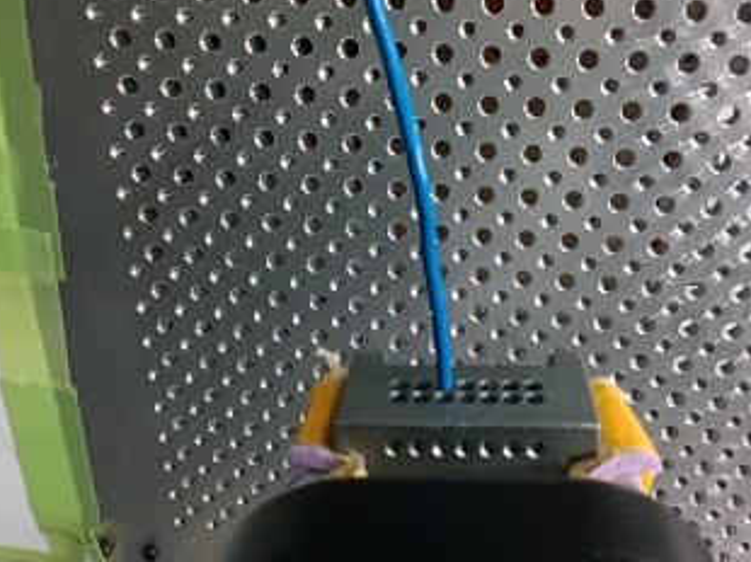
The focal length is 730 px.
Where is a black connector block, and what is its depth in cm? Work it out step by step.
Location: (463, 405)
Edges: (335, 415), (594, 415)
Span in pixels = 594 - 335 = 259 px
Physical span ≈ 4.1 cm
Distance from the camera = focal length × physical span / span in pixels = 730 × 4.1 / 259 = 11.6 cm
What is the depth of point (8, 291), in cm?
37.8
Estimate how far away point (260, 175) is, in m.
0.338
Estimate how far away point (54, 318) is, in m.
0.382
